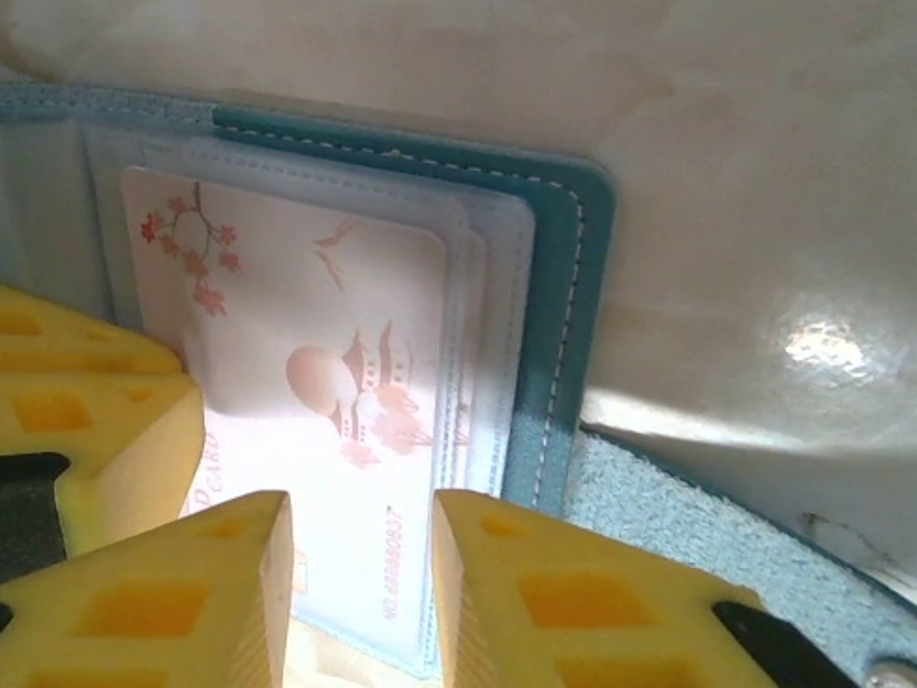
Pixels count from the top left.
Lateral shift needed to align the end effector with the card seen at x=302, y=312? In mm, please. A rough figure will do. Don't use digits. nine millimetres to the left
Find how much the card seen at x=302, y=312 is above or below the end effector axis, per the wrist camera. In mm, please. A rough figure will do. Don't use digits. sixteen millimetres up
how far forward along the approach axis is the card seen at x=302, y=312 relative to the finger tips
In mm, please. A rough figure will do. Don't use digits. twenty-six millimetres
